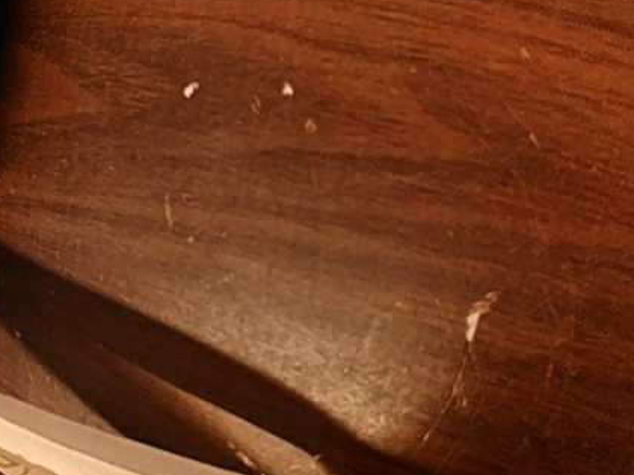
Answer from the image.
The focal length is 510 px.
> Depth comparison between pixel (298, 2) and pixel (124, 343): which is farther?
Pixel (124, 343).
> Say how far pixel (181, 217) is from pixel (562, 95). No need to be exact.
Approx. 7 cm.
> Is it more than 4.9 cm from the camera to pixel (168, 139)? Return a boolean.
True
